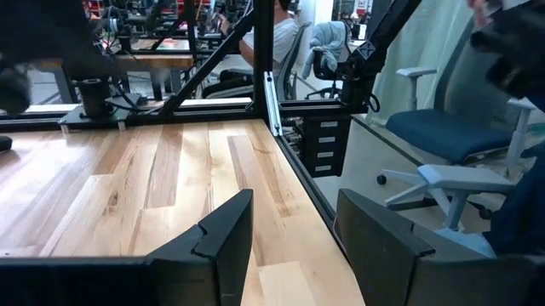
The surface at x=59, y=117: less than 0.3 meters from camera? No.
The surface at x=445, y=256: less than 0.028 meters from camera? No.
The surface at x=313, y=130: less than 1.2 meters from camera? Yes.
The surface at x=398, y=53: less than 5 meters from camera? Yes.
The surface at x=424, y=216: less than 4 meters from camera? Yes.
